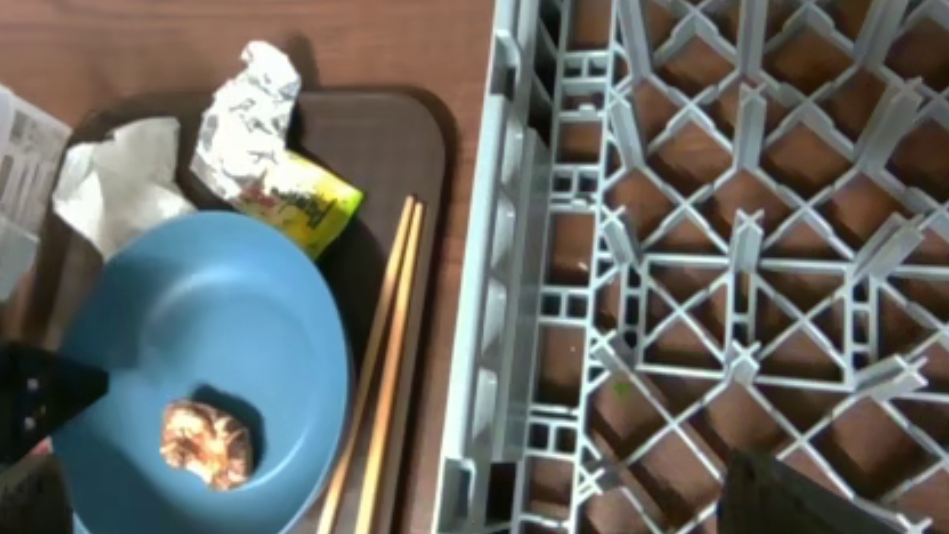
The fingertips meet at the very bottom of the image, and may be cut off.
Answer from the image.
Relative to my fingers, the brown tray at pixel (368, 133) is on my left.
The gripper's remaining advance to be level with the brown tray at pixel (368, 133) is 0.379 meters.
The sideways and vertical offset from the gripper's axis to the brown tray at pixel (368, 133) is 0.025 meters left and 0.060 meters down.
